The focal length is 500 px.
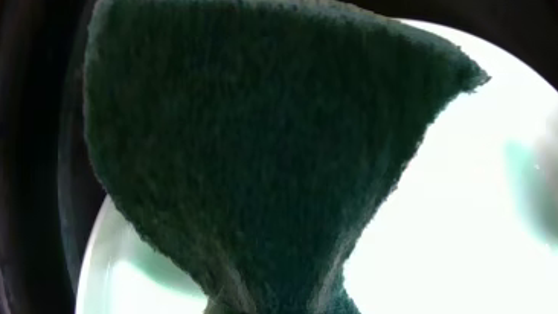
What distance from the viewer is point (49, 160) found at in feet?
0.501

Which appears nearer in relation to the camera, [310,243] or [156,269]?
[310,243]

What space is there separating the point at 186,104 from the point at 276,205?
23 millimetres

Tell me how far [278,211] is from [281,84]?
2.1 centimetres

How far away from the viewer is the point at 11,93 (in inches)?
5.61

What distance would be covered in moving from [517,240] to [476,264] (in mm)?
19

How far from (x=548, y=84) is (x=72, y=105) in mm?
154

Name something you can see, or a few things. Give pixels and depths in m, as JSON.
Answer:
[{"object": "dark green sponge", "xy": [246, 133], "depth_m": 0.084}]

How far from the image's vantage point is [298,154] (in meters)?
0.084

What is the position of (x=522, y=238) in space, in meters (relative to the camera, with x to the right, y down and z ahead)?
(0.092, 0.031, 0.185)

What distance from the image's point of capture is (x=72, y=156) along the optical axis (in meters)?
0.154

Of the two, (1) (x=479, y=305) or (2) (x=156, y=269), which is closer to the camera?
(2) (x=156, y=269)

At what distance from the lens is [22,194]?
0.484 ft

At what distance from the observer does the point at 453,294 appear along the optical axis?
0.598ft

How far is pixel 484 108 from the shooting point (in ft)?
0.577

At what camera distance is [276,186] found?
3.28 inches

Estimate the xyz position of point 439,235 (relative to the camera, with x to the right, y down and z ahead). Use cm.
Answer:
(5.8, 2.9, 17.9)

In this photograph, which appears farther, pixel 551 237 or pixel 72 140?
pixel 551 237
